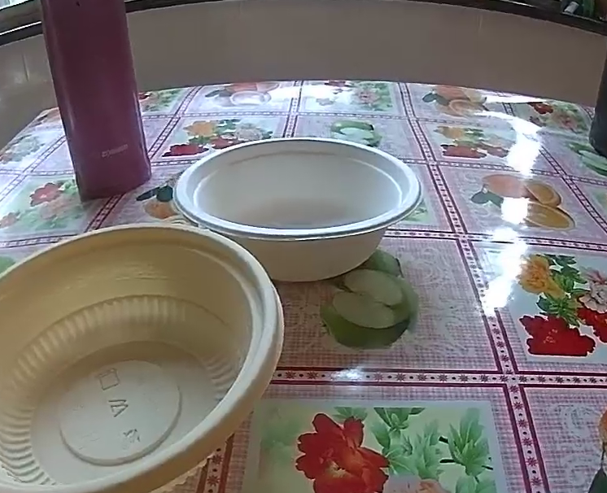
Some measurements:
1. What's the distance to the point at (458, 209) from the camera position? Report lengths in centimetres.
33.8 cm
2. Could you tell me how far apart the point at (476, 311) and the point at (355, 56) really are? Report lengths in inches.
41.3 in
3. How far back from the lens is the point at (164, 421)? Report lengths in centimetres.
18.9 cm
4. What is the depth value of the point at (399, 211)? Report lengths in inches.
9.4 in
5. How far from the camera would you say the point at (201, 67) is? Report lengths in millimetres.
1187 mm
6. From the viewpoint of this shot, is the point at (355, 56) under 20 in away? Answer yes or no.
No
